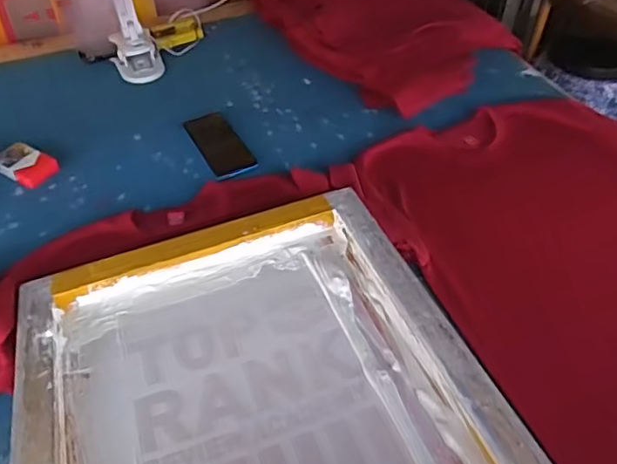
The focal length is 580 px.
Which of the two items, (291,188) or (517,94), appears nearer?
(291,188)

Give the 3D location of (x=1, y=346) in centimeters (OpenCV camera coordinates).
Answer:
(-36.0, 13.4, 67.2)

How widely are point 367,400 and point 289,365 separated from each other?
0.096 metres

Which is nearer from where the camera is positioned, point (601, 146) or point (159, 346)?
point (159, 346)

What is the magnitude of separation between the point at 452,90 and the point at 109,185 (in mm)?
620

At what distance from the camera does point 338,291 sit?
0.709 metres

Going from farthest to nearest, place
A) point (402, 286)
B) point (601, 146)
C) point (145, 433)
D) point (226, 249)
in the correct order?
point (601, 146), point (226, 249), point (402, 286), point (145, 433)

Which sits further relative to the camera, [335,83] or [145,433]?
[335,83]

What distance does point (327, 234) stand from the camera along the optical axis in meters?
0.793

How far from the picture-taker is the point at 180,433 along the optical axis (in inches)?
23.58

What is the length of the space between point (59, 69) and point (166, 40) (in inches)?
8.79

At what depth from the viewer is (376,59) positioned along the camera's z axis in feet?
3.393

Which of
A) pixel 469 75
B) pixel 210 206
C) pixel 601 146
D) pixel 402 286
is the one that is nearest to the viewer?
pixel 402 286

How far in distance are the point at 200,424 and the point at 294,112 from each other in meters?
0.615

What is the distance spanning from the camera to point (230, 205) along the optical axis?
870mm

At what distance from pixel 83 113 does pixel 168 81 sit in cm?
17.6

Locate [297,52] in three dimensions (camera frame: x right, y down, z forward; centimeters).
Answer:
(-2.2, -35.9, 113.4)

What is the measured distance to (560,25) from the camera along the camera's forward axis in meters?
1.921

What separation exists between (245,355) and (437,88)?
1.985 feet

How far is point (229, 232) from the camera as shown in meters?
0.780

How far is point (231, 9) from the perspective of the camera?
1.292m

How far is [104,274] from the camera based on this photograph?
2.435ft

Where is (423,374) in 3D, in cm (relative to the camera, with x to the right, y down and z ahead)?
(12.1, 15.0, 62.1)
